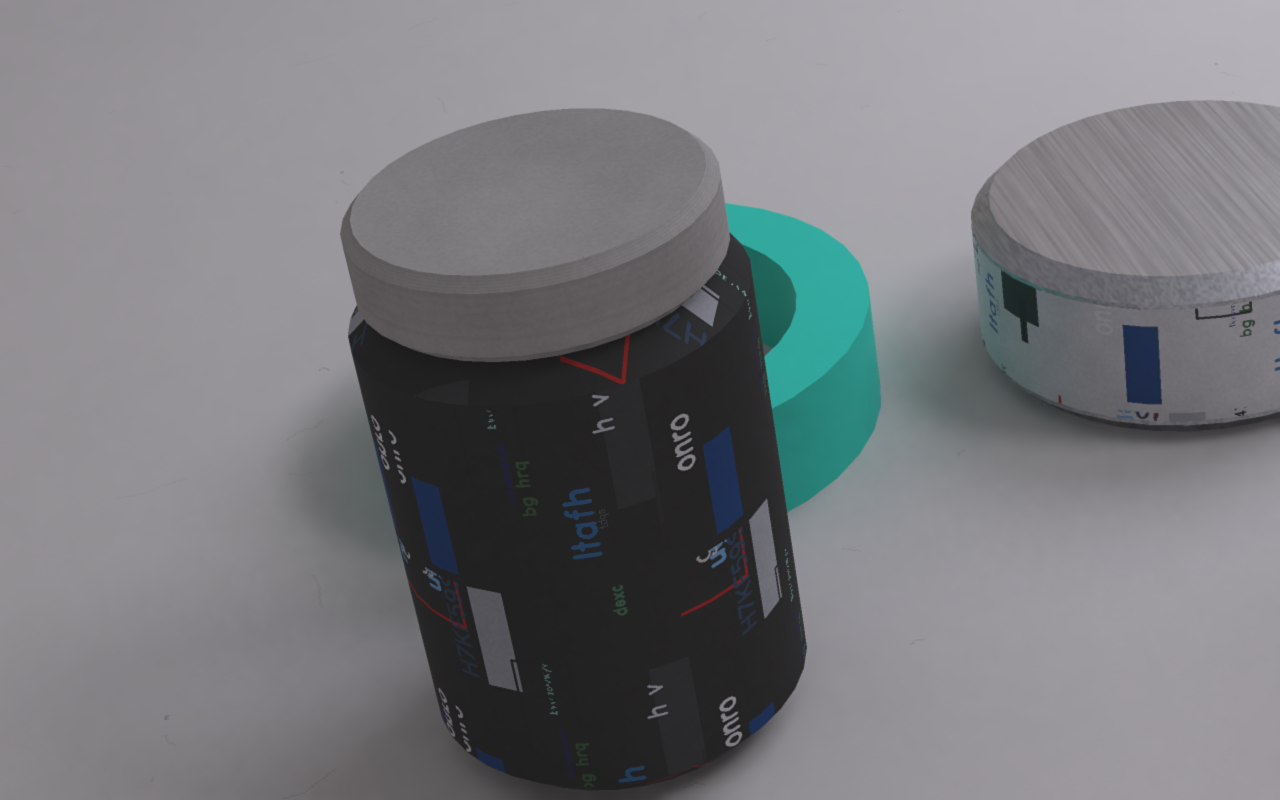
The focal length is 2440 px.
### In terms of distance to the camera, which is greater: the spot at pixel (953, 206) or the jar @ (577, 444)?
The spot at pixel (953, 206).

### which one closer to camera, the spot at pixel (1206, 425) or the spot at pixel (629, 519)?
The spot at pixel (629, 519).

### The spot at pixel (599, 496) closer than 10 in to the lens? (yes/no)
No.

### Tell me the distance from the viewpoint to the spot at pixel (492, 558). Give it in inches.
15.1 in.

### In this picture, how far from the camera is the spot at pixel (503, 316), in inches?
14.3 in.

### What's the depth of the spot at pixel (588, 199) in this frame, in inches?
14.9 in.

